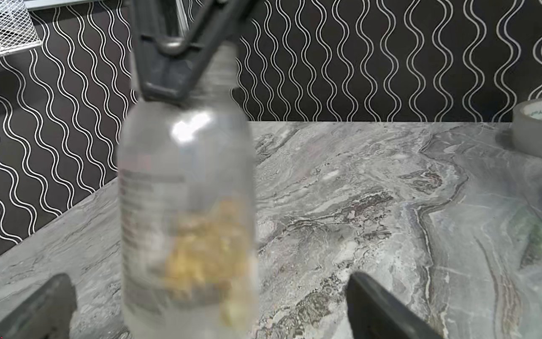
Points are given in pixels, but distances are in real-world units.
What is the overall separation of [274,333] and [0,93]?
59.7cm

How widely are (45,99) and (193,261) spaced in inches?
24.94

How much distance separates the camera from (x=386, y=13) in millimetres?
558

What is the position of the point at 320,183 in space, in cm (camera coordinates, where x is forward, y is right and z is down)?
(48.0, 7.2, 1.7)

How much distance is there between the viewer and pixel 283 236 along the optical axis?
39.5 cm

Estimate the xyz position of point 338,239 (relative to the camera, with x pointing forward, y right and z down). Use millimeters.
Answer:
(381, 75, 75)

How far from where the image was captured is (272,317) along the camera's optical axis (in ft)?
1.007

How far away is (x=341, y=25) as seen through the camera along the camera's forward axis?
0.601 metres

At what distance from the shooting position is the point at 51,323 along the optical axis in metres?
0.077

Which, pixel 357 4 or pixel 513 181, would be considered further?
pixel 357 4

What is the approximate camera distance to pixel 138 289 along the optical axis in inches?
3.57

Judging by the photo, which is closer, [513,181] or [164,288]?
[164,288]

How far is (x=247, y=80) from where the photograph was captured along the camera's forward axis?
30.81 inches

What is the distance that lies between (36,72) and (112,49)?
0.191m

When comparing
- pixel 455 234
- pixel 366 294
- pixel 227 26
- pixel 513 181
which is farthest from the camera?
pixel 513 181

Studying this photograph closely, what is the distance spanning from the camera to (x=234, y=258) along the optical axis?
3.84 inches

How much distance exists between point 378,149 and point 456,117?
7.57 inches
